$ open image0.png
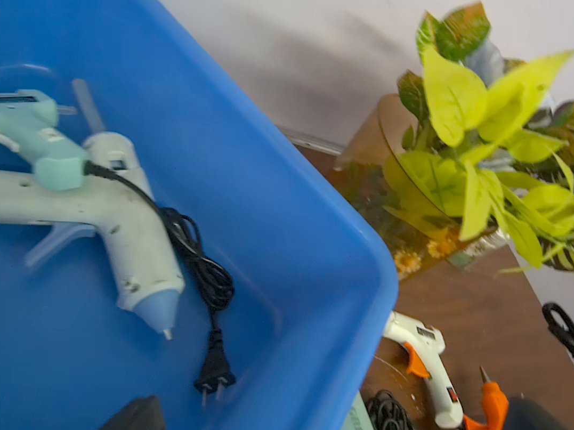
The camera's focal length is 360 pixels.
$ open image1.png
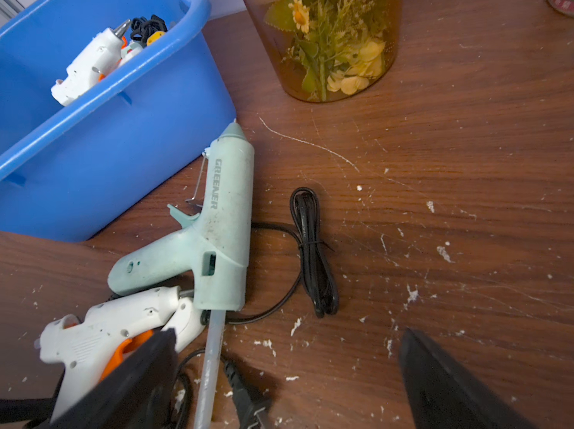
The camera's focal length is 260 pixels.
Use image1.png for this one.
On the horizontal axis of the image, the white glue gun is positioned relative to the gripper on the left.
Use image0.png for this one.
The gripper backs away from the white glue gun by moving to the left.
